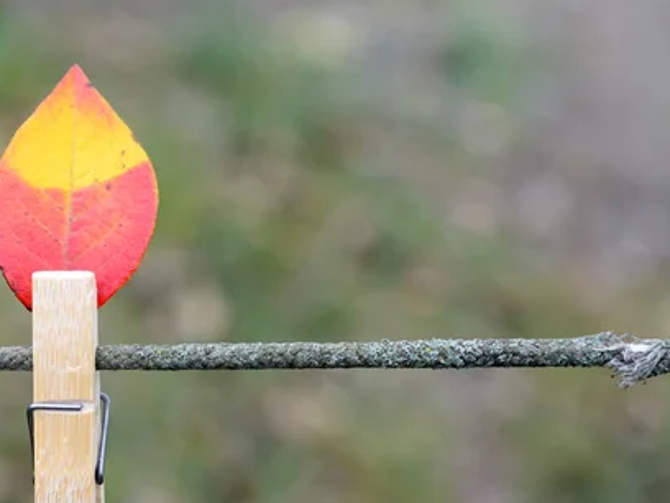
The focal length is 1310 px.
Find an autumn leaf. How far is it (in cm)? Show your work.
Pixel: (71, 193)
Edge pixels: (32, 308), (84, 74)
Apparent size = √((84 − 32)² + (308 − 74)²) = 240 px
Physical size ≈ 4.8 cm
Distance = focal length × physical size ÷ apparent size = 1310 × 4.8 ÷ 240 = 26.2 cm
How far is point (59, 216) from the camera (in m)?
0.261
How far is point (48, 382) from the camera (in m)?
0.244
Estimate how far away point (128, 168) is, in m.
0.266
